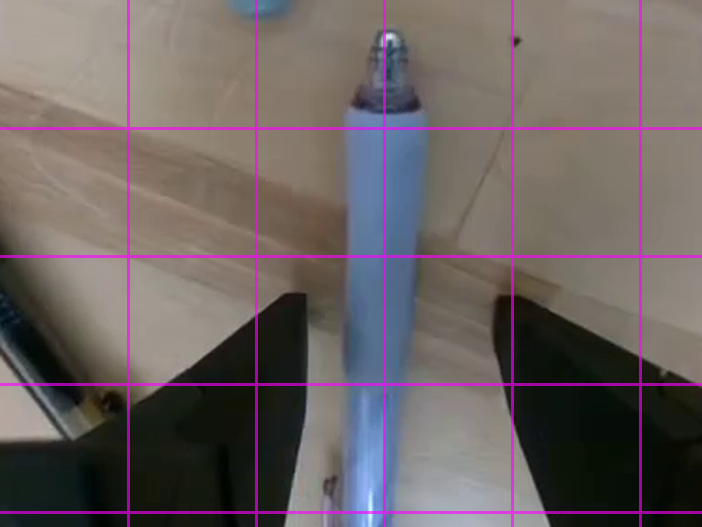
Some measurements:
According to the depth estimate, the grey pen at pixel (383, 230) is 3.3 inches from the camera.
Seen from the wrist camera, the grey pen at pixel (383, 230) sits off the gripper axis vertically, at 0.9 inches up.
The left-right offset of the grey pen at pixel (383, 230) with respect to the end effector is 0.2 inches to the left.
